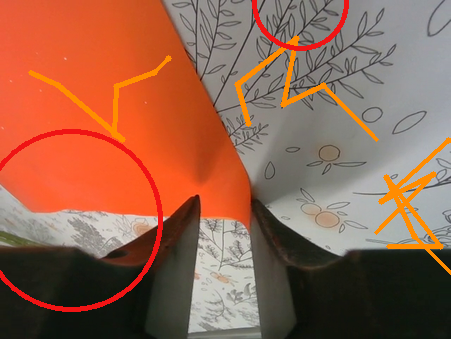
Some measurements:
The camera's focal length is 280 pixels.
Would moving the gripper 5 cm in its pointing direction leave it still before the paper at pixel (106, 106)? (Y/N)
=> N.
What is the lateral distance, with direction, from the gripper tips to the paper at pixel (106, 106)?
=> The horizontal offset in the image from the tool tip to the paper at pixel (106, 106) is 6 cm to the left.
